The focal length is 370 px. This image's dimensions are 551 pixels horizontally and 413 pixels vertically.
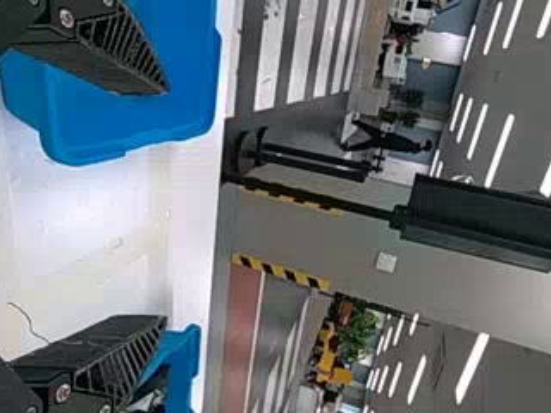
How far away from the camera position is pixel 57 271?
1.338 feet

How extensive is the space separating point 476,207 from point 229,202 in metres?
1.633

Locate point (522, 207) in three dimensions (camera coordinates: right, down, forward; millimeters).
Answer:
(1097, 4, 1566)

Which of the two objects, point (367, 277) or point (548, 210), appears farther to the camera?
point (367, 277)

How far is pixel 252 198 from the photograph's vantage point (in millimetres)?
2776

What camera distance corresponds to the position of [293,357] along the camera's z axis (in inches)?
276.61

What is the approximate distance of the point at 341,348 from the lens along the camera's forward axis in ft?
33.511

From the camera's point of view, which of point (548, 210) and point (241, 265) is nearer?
point (548, 210)

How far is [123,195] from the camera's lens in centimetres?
47.3

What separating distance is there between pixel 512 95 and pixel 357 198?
15.557ft

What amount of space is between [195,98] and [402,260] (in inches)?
90.99

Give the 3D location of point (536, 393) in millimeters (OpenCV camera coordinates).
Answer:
(2200, 1582, 2962)

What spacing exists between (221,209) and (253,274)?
1.215m

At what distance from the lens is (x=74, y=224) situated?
1.356ft

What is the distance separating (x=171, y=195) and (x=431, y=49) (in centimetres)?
1058.2

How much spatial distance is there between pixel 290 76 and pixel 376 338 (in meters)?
8.948

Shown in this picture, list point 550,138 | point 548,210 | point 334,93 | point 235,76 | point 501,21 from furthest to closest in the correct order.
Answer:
point 501,21
point 334,93
point 550,138
point 235,76
point 548,210

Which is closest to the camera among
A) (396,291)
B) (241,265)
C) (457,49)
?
(396,291)

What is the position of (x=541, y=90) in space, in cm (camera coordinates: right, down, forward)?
(347.6, -152.2, 457.5)

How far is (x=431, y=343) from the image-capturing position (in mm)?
6174

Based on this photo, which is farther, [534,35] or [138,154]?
[534,35]

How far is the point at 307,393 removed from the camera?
340.30 inches

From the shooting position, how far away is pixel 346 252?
2.627 m
